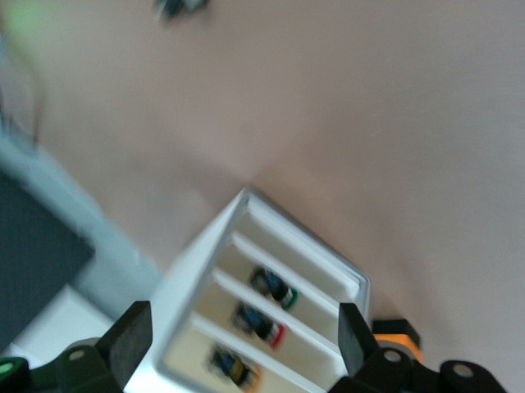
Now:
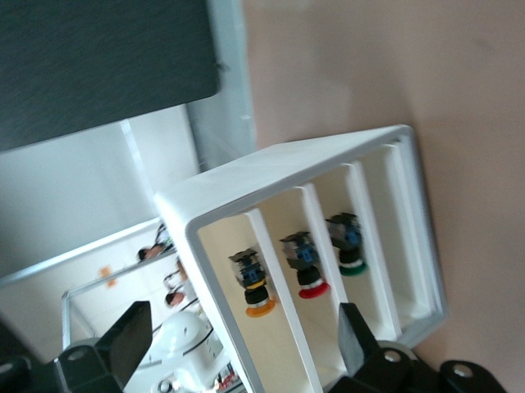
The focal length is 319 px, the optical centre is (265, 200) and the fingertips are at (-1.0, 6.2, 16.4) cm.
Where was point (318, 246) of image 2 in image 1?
[254, 303]
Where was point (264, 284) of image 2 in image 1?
[241, 362]
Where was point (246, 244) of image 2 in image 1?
[205, 343]
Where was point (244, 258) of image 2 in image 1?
[214, 355]
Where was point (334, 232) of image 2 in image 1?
[258, 286]
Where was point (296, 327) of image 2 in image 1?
[290, 374]
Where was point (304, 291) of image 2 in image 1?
[273, 342]
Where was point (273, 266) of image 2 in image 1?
[236, 343]
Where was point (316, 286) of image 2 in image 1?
[276, 332]
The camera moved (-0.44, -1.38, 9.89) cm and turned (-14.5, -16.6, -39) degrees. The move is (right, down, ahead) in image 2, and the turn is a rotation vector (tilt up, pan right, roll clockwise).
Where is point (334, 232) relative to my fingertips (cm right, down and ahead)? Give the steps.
Match in image 1: (258, 286)
Lens distortion: small, but the shift is too small to rely on once the turn is undone
Depth ≈ 41.2 cm
Right of the camera ≈ 9.0 cm
Down from the camera ≈ 4.3 cm
From the fingertips = (right, down, depth) − fingertips = (9.0, 4.3, 41.2) − (-1.0, 6.2, 16.4) = (10.0, -1.9, 24.8) cm
If I closed now, would that point be between the fingertips? no
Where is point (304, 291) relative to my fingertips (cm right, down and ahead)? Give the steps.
Match in image 1: (273, 342)
Lens distortion: small
Corrected for the turn = (273, 342) rotated by (14.5, 16.6, 39) degrees = (296, 264)
Parallax in y = 264 − 291 = -27 px
Pixels from centre = 264 − 200 = 64 px
Depth = (focal length × move down − pixels from centre × move ahead) ÷ parallax = (319 × (-1.38) − 64 × 9.89) ÷ (-27) = (-440.22 − 632.96) ÷ (-27) = -1073.18 ÷ (-27) = 39.7 cm
Right of the camera ≈ 4.9 cm
Down from the camera ≈ 11.5 cm
From the fingertips = (right, down, depth) − fingertips = (4.9, 11.5, 39.7) − (-1.0, 6.2, 16.4) = (5.9, 5.3, 23.3) cm
If I closed now, would that point be between the fingertips? no
